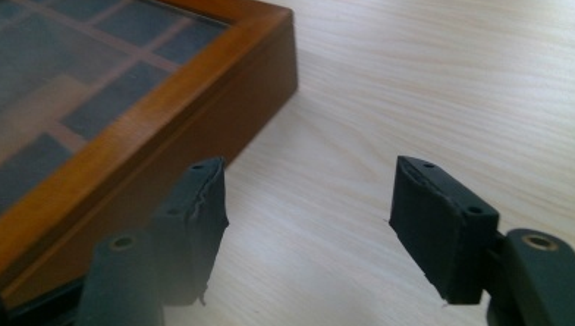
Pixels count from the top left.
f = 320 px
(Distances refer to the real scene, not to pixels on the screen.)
line length point [481, 185] to point [515, 128] ... 5.2 centimeters
point [355, 35] farther than point [515, 128] by ... 6.7 centimeters
depth at point [50, 3] ... 24.5 centimeters
